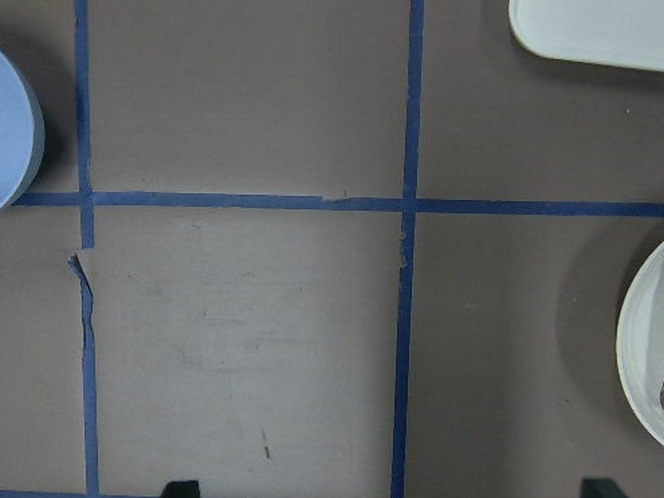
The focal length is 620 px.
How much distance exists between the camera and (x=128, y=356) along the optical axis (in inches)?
18.80

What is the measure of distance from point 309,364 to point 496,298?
151 mm

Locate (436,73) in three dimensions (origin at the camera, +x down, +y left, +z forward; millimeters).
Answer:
(-127, -75, 453)

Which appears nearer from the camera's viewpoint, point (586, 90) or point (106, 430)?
point (586, 90)

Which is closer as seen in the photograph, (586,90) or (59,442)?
(586,90)

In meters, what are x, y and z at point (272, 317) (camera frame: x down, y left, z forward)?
(0.052, 0.045, 0.472)

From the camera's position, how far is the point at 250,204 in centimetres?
46.5

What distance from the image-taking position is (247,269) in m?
0.47

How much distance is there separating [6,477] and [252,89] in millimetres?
361

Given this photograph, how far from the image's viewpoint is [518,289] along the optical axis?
46.4 centimetres

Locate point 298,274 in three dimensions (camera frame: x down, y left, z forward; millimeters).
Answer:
(19, 25, 468)

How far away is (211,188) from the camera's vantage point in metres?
0.47

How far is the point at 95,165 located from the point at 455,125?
0.875 feet

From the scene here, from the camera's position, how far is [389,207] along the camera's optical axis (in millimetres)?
462

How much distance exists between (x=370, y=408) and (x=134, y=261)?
212 millimetres

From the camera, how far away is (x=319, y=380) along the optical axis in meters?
0.47

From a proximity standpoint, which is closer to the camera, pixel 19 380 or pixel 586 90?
pixel 586 90

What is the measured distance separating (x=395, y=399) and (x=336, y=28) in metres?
0.28

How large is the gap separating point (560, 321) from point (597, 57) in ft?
0.63

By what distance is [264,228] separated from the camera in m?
0.47

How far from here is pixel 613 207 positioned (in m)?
0.46
